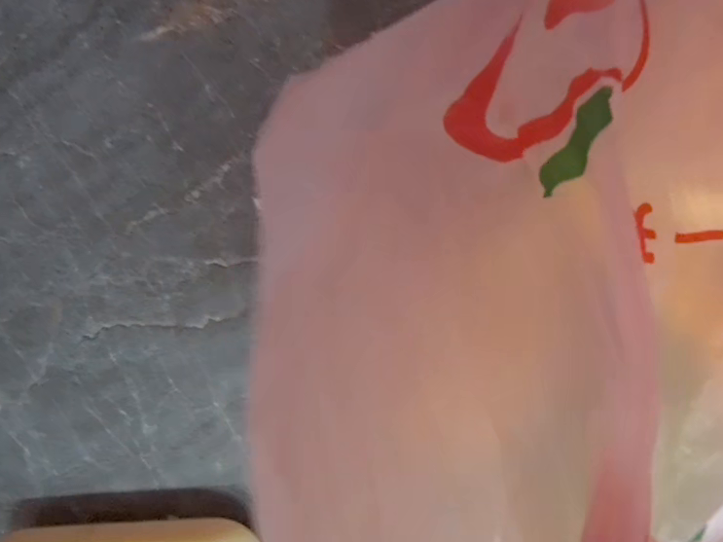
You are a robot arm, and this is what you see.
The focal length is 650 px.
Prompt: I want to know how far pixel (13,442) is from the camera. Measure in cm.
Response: 34.4 centimetres

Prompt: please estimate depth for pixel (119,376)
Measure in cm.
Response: 31.2 centimetres

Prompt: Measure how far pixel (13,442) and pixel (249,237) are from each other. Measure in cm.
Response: 15.2 centimetres

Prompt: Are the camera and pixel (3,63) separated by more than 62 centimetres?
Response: Nope

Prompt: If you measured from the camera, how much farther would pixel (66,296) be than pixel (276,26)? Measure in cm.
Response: 6.8 centimetres

